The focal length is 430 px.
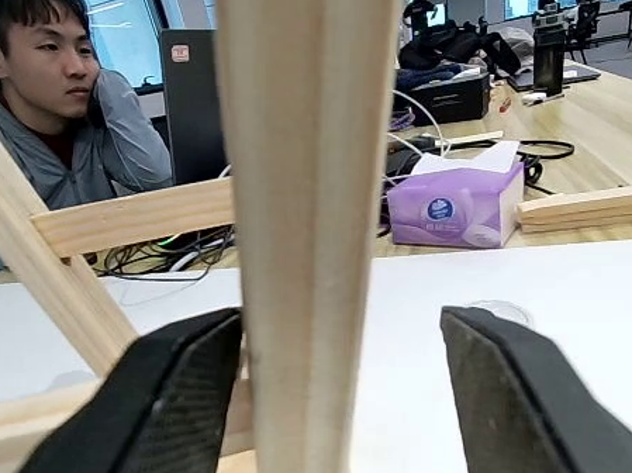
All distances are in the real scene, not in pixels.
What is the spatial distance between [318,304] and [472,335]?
3.1cm

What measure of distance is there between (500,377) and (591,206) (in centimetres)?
44.3

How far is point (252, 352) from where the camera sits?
83 millimetres

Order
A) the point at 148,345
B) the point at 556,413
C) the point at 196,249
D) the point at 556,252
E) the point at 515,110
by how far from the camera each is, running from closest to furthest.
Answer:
the point at 556,413 < the point at 148,345 < the point at 556,252 < the point at 196,249 < the point at 515,110

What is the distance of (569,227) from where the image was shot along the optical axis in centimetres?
43.5

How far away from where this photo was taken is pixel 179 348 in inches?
2.90

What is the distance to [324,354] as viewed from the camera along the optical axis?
8.1 cm

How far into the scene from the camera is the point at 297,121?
0.063m

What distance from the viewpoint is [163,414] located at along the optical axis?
0.061 metres

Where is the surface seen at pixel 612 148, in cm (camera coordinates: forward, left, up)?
(64.6, -45.2, 13.3)

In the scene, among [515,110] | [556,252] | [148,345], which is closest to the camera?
[148,345]

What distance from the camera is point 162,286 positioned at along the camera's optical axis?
19.24 inches

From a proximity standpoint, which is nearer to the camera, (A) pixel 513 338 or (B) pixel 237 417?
(A) pixel 513 338

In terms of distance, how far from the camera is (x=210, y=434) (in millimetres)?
78

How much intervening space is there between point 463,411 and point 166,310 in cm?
39.2

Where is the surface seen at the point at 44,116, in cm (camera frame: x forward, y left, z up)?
(94.2, 55.0, 23.9)

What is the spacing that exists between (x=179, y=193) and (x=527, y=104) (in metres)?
1.136

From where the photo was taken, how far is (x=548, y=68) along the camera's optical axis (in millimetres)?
1205

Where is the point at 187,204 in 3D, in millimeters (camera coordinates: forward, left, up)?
(208, 60, 14)

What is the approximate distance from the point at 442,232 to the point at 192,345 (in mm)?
417

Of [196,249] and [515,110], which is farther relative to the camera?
[515,110]

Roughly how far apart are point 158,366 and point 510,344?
59 millimetres

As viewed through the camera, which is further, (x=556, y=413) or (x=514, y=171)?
(x=514, y=171)
